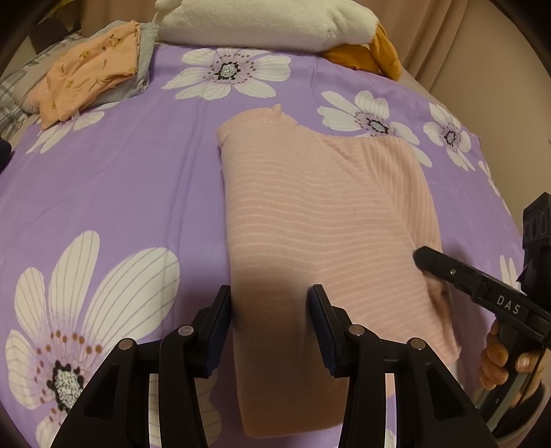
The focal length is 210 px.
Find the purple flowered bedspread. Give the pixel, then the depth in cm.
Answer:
(120, 179), 16.7 cm

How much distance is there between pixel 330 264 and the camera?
134 millimetres

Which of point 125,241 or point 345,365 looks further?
point 125,241

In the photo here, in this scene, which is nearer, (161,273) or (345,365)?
(345,365)

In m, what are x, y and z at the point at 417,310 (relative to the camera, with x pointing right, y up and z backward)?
(0.109, -0.056, -0.129)

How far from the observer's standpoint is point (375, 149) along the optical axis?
7.36 inches

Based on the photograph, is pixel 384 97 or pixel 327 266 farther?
pixel 384 97

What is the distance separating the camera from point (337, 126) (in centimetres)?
28.0

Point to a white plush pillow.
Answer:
(261, 20)

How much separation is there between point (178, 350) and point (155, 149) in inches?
8.47

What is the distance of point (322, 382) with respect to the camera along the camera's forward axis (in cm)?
9.7

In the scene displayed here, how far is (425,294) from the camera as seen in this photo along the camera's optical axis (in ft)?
0.448

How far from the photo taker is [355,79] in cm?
33.8

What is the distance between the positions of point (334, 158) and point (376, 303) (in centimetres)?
13.7

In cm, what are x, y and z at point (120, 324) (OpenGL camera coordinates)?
(-10.4, -5.9, -10.7)

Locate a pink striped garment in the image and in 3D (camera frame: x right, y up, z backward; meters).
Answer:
(310, 214), at (0.024, 0.016, -0.144)

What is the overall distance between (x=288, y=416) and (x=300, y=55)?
21.33 inches

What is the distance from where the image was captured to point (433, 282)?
138 mm

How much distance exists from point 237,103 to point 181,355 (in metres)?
0.318

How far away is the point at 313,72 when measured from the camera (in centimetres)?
32.9
